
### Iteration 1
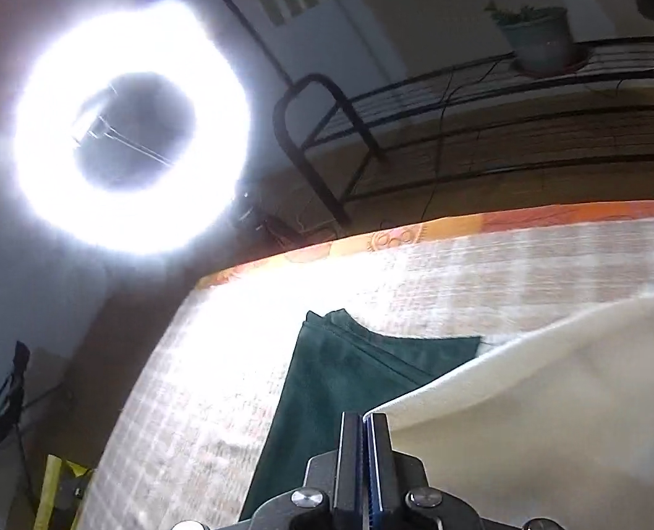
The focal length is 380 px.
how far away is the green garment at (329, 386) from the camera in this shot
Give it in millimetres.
240
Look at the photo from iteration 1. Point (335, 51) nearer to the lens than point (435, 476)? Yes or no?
no
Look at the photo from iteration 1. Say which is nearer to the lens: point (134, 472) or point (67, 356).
point (134, 472)

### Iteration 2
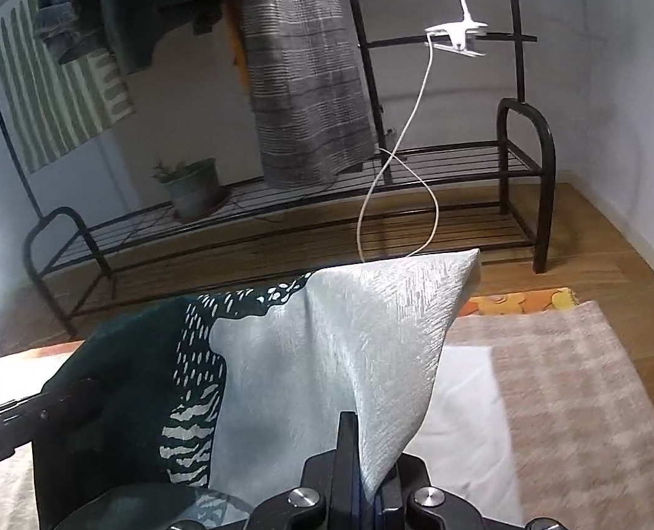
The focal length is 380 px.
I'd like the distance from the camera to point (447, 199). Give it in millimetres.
1184
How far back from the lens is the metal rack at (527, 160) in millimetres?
796
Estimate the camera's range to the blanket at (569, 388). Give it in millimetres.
239
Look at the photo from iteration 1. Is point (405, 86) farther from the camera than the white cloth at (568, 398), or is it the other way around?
point (405, 86)
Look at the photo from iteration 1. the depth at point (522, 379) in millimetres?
157
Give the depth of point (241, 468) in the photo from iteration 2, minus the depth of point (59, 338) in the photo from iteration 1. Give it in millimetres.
-1756
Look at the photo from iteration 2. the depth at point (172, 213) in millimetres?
1022
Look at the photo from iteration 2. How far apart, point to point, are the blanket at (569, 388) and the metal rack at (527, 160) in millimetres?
719
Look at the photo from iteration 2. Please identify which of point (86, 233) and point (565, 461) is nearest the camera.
point (565, 461)
